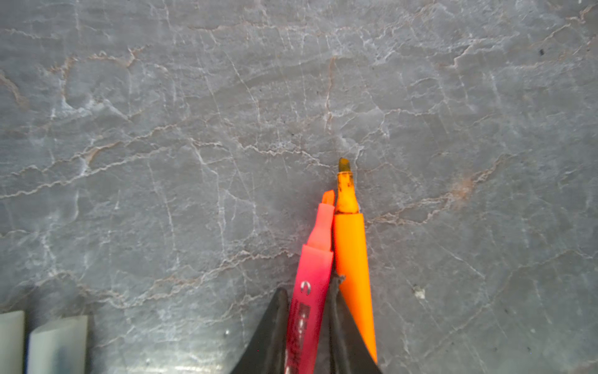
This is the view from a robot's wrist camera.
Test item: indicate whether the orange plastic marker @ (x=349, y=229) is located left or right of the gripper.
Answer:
right
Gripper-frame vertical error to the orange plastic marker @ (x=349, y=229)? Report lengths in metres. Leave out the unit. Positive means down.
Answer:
-0.026
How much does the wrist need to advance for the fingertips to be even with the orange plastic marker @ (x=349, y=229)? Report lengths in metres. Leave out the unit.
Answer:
0.014
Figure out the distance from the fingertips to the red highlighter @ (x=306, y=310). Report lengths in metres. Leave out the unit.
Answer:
0.006
